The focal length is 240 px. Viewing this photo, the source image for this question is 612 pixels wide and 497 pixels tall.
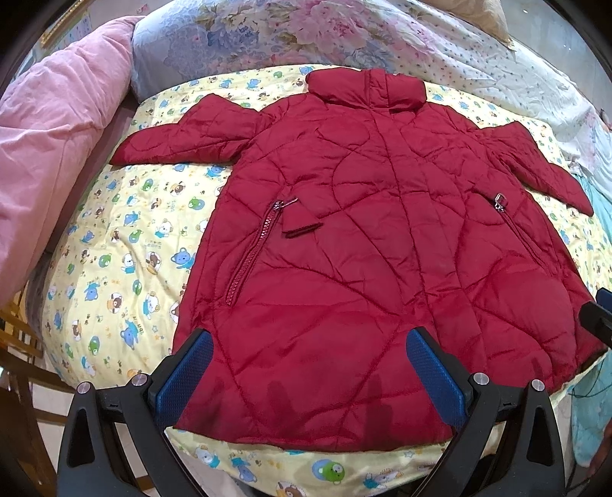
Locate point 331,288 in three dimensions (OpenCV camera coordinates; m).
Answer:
(0.025, 0.033, 0.247)

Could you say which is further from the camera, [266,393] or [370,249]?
[370,249]

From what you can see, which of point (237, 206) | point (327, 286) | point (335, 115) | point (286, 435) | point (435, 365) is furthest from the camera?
point (335, 115)

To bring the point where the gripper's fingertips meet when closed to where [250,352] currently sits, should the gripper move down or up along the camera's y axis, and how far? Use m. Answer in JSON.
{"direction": "down", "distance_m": 0.050}

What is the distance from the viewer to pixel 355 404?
16.1 cm

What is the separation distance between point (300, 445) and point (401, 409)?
0.088 meters

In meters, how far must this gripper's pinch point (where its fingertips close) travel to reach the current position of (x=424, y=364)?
0.068

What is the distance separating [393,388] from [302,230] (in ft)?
0.641

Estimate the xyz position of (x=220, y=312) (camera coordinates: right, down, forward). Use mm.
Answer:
(-92, 59, 237)

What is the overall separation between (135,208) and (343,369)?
1.558 feet

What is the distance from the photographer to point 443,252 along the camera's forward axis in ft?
0.897

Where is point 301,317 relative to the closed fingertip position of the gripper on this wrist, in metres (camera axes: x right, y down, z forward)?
(-0.005, 0.022, 0.086)

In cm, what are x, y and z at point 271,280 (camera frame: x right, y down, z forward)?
(-3.8, 2.6, 25.7)

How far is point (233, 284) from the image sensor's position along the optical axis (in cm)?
25.7

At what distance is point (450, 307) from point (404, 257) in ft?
0.274

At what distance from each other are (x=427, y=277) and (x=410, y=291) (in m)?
0.033

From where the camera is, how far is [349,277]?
254 mm

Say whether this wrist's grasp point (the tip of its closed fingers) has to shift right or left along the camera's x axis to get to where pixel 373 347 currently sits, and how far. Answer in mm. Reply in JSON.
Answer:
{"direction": "right", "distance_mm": 56}

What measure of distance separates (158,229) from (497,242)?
53.5cm

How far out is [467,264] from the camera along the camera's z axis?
0.256 m

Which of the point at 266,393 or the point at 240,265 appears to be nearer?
the point at 266,393

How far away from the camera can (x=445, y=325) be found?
200 millimetres

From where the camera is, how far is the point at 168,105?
0.565m

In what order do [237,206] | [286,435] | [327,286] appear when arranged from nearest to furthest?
[286,435] < [327,286] < [237,206]

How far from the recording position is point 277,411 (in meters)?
0.161

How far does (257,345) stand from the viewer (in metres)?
0.198

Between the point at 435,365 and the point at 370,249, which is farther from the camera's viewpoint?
the point at 370,249
